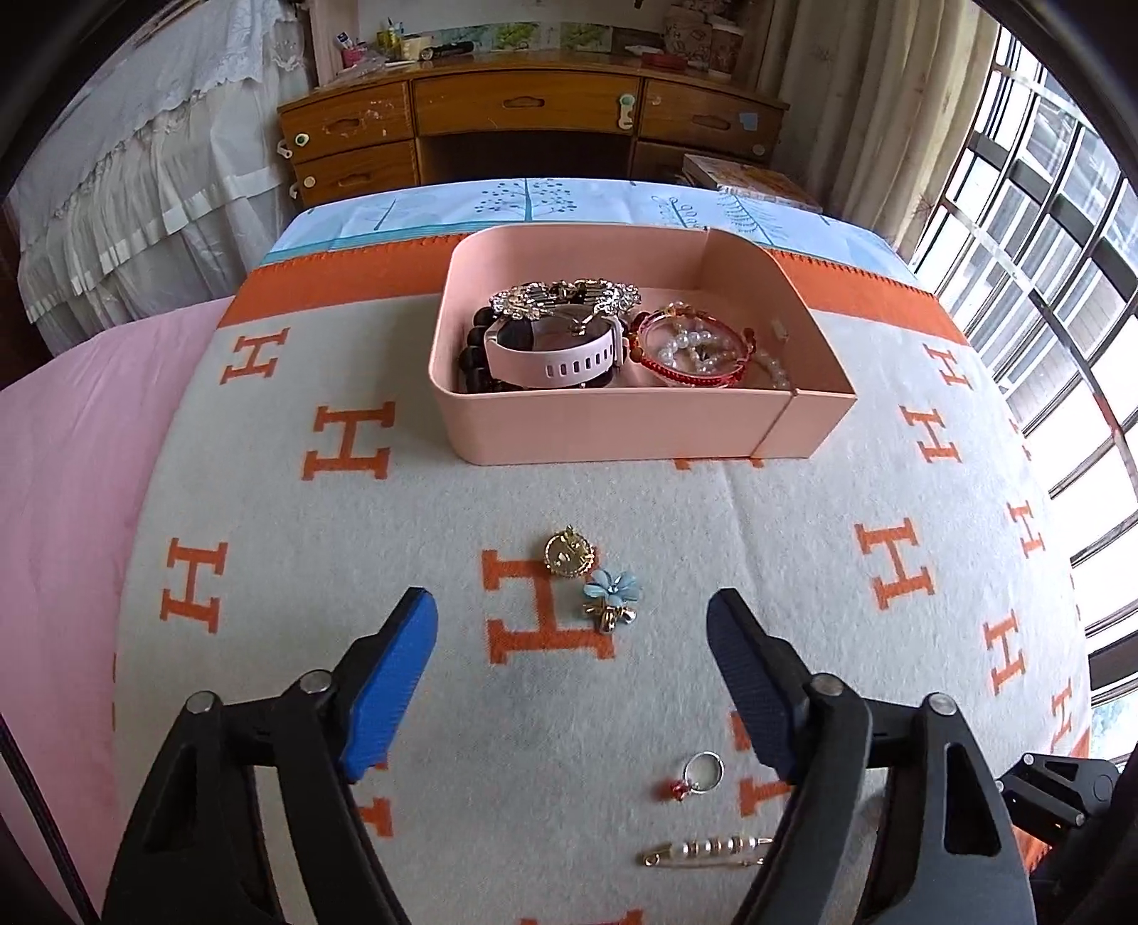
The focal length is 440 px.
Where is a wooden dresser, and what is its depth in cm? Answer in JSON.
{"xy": [527, 122], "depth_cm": 71.4}
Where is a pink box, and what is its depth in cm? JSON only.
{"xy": [626, 427], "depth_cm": 17.0}
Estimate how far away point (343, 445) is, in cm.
18.9
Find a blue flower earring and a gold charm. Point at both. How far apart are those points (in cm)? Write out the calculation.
Blue flower earring: at (610, 595), depth ≈ 15.1 cm
Gold charm: at (567, 552), depth ≈ 16.5 cm
Difference in the image plane ≈ 2.0 cm
Depth difference = 16.5 - 15.1 = 1.4 cm
Distance = √(difference in the image plane² + depth difference²) = √(2.0² + 1.4²) = 2.4 cm
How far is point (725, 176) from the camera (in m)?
0.623
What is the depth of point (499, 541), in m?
0.171
